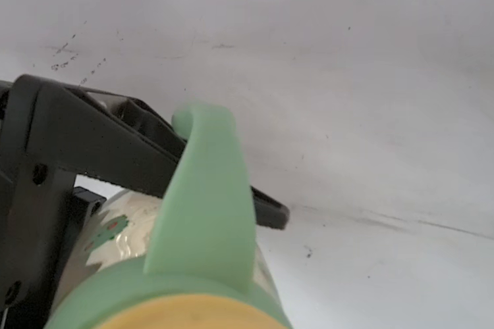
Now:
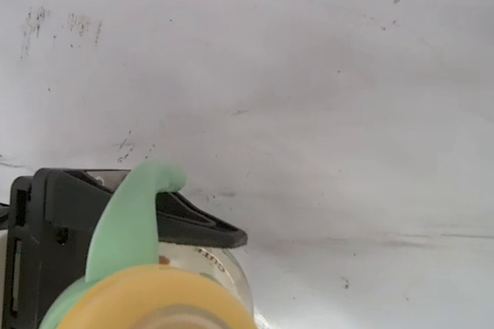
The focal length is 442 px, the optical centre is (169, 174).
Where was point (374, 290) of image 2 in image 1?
[337, 264]
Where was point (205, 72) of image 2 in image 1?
out of view
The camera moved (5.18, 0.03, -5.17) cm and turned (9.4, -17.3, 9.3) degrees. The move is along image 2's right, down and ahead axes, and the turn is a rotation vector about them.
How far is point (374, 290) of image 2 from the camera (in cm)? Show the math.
In image 1: (337, 264)
Lens distortion: small, but non-square pixels can throw off triangulation
Depth ≈ 24.0 cm
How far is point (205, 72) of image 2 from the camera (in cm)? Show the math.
In image 1: out of view, so can't triangulate
Depth ≈ 31.8 cm
